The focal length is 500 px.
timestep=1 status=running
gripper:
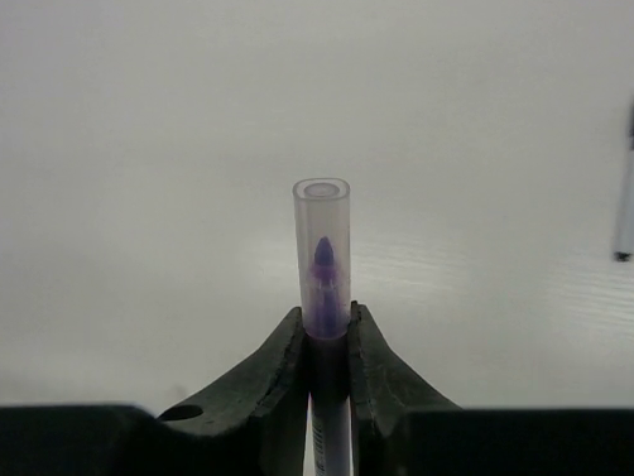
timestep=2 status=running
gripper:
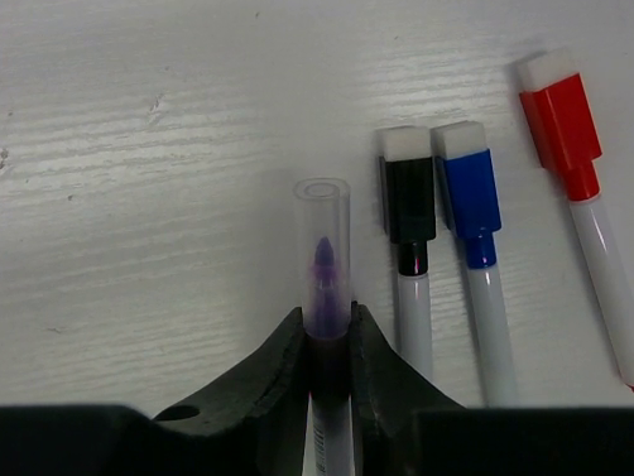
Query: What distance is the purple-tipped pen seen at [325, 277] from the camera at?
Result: 13.2 cm
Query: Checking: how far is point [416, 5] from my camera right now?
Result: 12.9 cm
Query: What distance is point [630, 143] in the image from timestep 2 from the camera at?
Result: 13.9 cm
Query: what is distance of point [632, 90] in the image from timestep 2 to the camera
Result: 13.5 cm
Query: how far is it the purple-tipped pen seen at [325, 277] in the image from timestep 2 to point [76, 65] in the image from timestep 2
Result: 8.3 cm
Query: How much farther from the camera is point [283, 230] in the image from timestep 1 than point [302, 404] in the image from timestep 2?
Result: 29.3 cm
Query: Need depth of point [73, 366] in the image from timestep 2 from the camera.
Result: 15.4 cm
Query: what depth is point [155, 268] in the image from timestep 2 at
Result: 14.6 cm
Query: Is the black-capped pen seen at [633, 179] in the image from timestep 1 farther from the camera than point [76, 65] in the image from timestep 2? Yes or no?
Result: Yes
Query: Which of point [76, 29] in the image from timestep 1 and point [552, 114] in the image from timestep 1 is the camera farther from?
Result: Point [76, 29] in the image from timestep 1
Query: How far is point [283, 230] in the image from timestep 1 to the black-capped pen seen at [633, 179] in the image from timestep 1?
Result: 25.1 cm
